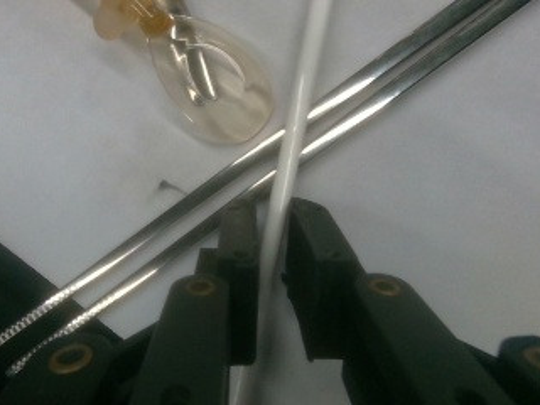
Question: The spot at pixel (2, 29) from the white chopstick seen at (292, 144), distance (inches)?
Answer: 4.1 in

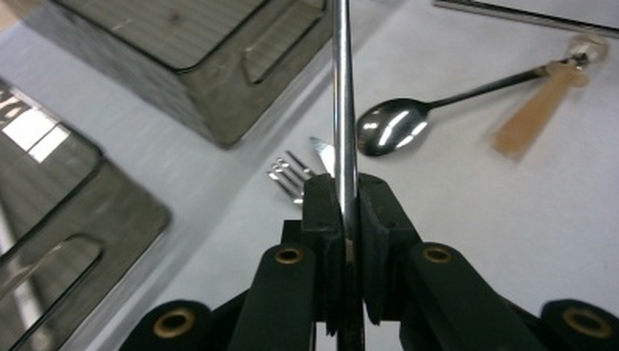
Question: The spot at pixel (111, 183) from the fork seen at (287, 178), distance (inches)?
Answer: 3.9 in

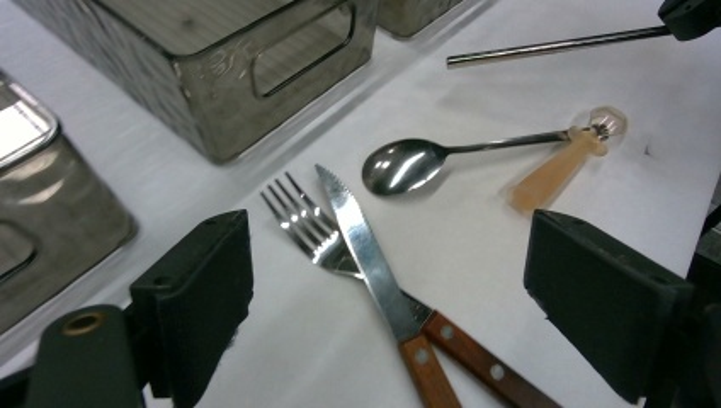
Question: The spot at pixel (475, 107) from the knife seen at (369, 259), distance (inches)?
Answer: 5.8 in

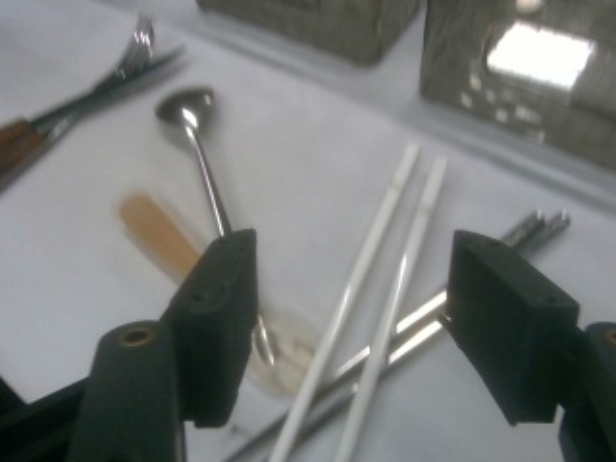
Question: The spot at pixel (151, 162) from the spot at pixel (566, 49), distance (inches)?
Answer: 8.3 in

